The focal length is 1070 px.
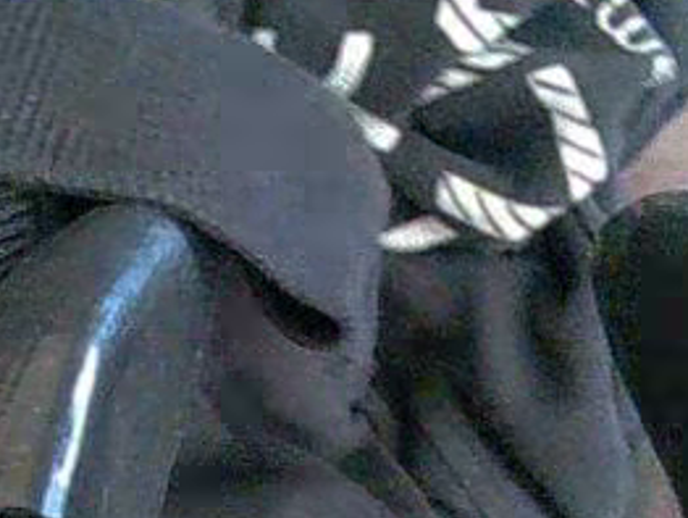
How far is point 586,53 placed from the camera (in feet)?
0.574

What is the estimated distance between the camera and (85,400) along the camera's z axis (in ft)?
0.222

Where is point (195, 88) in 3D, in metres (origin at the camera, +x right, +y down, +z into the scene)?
(-0.016, -0.019, 0.116)

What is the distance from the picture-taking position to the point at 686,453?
93 mm

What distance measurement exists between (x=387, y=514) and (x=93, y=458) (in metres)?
0.094

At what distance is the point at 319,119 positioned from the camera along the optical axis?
13.0 centimetres

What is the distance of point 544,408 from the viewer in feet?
0.577

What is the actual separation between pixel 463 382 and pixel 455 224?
0.026 meters

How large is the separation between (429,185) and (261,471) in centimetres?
5.7

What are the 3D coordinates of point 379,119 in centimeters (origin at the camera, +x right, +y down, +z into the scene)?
(0.5, -2.0, 15.9)

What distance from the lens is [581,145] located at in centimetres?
17.2

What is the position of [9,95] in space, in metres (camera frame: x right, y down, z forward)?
(-0.034, -0.016, 0.104)

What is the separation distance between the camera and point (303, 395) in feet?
0.424

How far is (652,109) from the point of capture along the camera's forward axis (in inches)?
7.27

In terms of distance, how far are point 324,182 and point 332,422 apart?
3.0 cm

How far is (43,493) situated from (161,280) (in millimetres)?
30

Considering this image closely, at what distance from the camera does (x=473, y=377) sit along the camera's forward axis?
0.173 m

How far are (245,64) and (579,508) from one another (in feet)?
0.327
